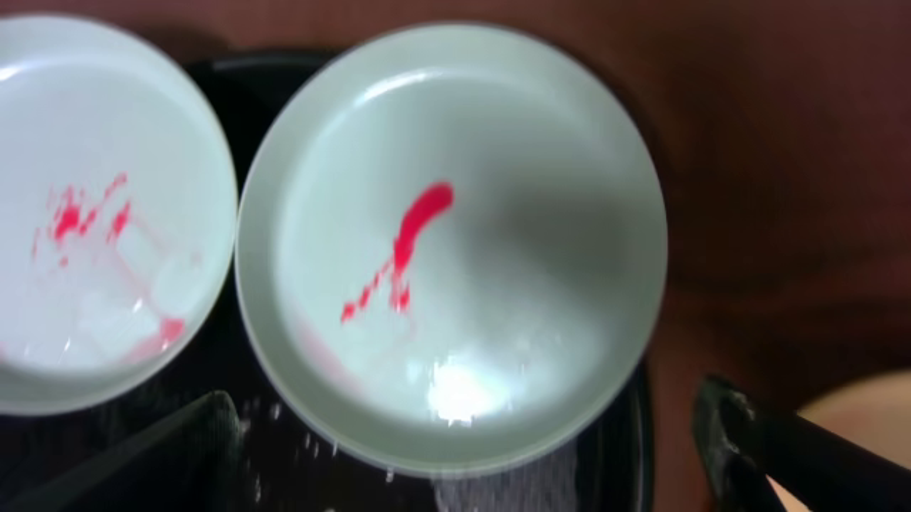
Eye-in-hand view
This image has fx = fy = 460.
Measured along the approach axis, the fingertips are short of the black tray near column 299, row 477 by 7.9 cm.
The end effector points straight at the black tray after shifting 7.1 cm left and 11.2 cm down.
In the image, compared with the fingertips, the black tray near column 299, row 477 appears lower.
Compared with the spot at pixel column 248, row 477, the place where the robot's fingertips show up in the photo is higher.
